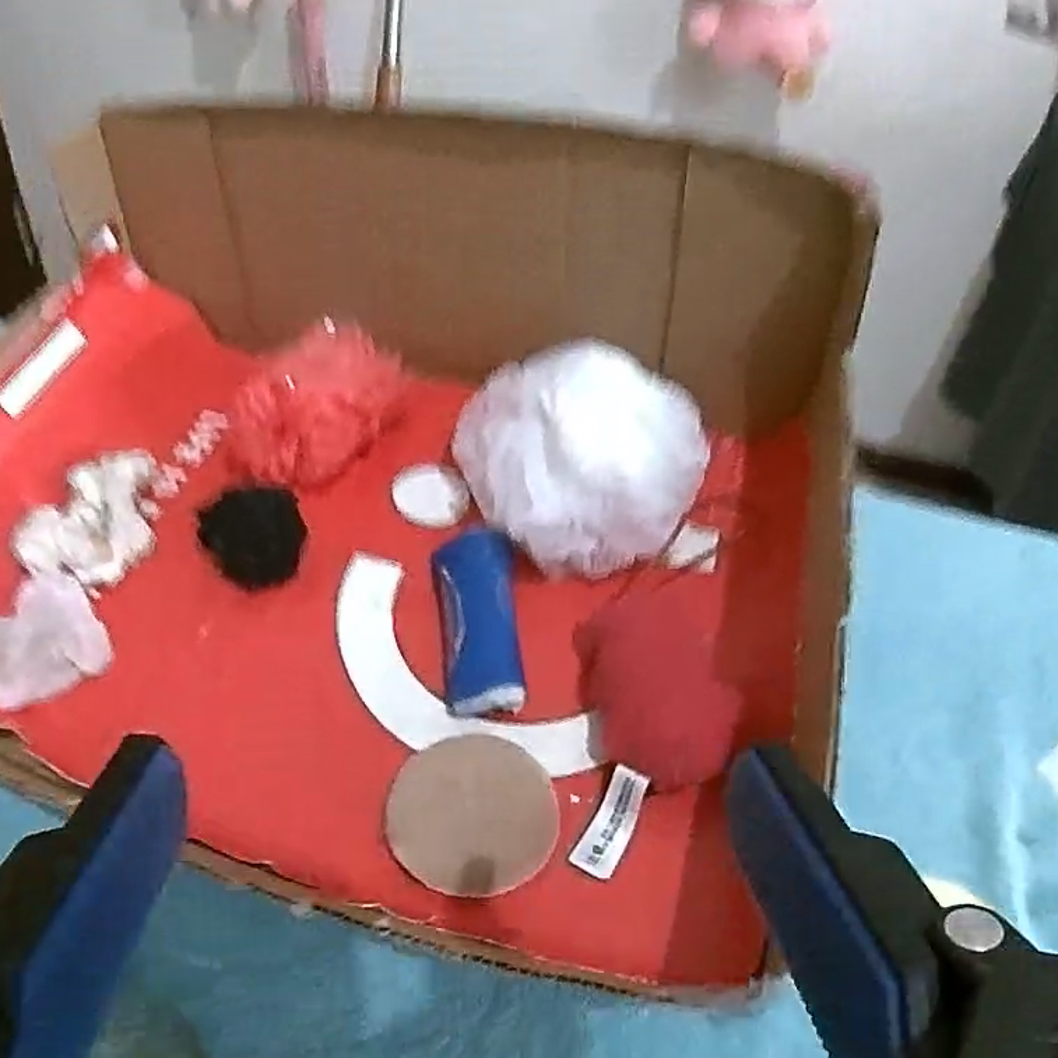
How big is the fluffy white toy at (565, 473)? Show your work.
Real span ≈ 8.1 cm
Endpoints: (510, 536), (654, 375)
Span in the image = sqrt((654 - 510)^2 + (536 - 375)^2) = 216 px
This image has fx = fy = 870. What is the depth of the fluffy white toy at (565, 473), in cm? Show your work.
Depth = focal length * real span / span in the image = 870 * 8.1 / 216 = 32.6 cm
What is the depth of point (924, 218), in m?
1.06
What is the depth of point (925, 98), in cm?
93.5
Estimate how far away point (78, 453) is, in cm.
37.2
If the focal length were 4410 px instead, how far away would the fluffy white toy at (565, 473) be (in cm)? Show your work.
Depth = focal length * real span / span in the image = 4410 * 8.1 / 216 = 165.4 cm
